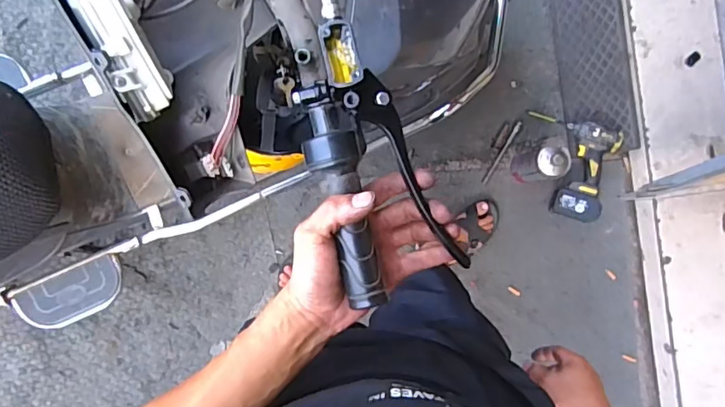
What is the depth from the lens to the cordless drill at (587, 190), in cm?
145.6
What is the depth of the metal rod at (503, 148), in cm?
149.6
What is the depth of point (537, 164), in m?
1.361
